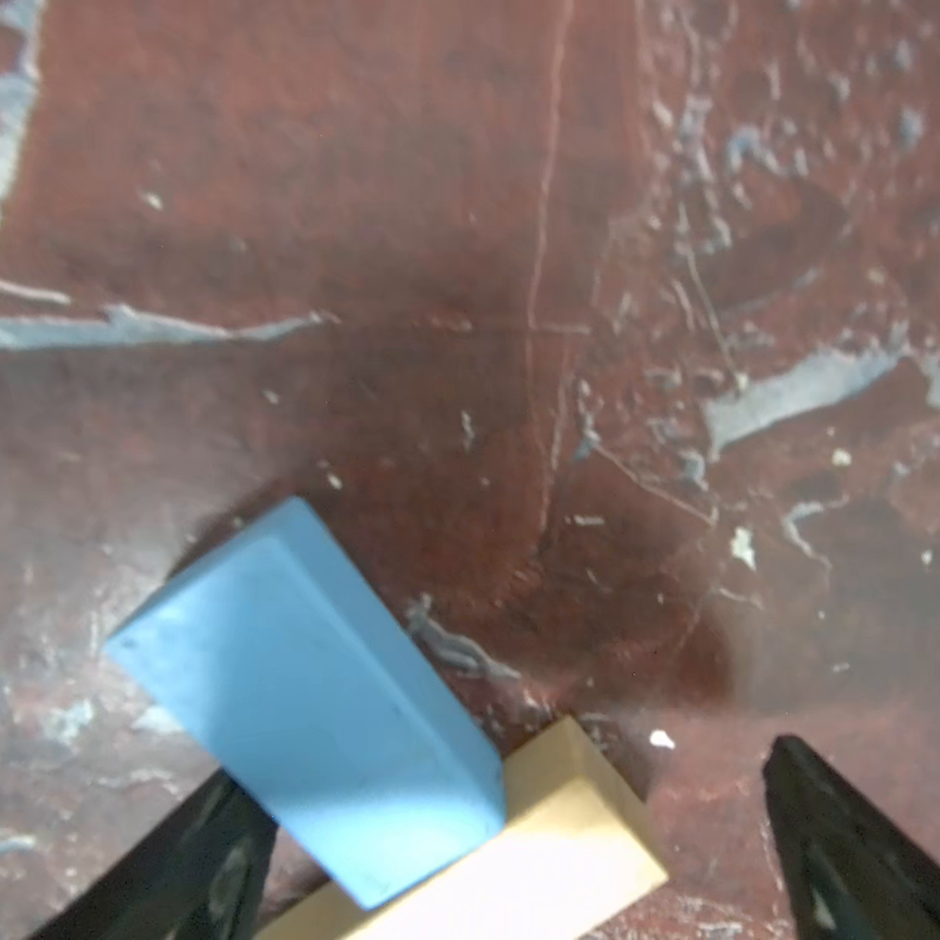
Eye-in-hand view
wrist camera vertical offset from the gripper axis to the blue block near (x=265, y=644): up: 0.034 meters
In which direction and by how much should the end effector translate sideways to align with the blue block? left: 0.036 meters
